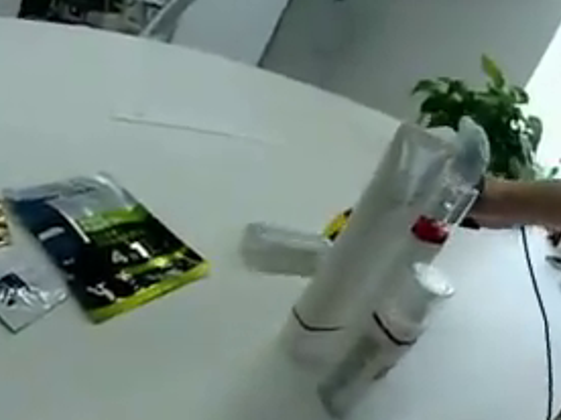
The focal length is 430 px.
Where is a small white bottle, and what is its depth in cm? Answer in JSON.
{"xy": [389, 331], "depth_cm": 24.5}
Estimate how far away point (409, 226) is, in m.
0.271
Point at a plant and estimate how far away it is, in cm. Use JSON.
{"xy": [448, 100], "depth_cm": 98.8}
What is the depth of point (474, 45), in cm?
226.7
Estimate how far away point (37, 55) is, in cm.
62.1
